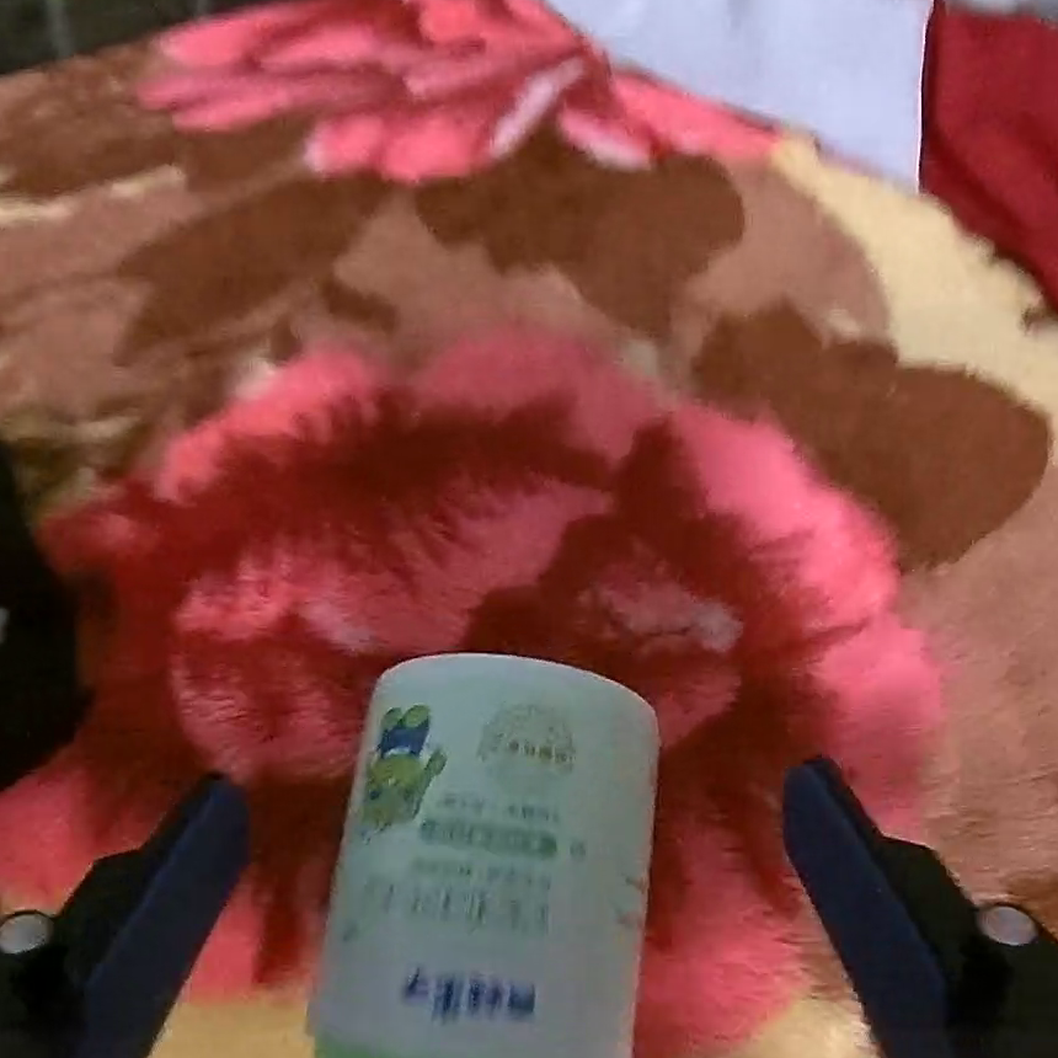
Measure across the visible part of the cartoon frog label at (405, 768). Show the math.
Physical size ≈ 1.8 cm
Opposite edges: (389, 828), (423, 705)
Size in pixels = √((423 - 389)² + (828 - 705)²) = 128 px
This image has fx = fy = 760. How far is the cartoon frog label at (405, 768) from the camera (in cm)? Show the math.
Distance from the camera = focal length × physical size / size in pixels = 760 × 1.8 / 128 = 10.7 cm
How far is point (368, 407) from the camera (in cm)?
17.8
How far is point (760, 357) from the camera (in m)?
0.20
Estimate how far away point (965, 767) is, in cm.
14.0
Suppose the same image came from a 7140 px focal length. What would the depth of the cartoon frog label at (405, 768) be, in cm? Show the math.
Distance from the camera = focal length × physical size / size in pixels = 7140 × 1.8 / 128 = 100.4 cm
